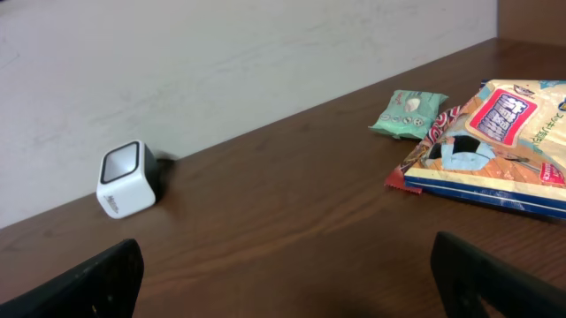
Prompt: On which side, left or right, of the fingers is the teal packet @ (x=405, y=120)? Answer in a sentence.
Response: In this image, the teal packet @ (x=405, y=120) sits on the gripper's right.

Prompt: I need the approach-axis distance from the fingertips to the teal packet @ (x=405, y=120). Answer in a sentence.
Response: The forward distance from the fingertips along the tool axis to the teal packet @ (x=405, y=120) is 31.6 centimeters.

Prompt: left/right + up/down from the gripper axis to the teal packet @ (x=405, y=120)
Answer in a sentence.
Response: Move the gripper 17.3 centimeters to the right and 4.8 centimeters down.

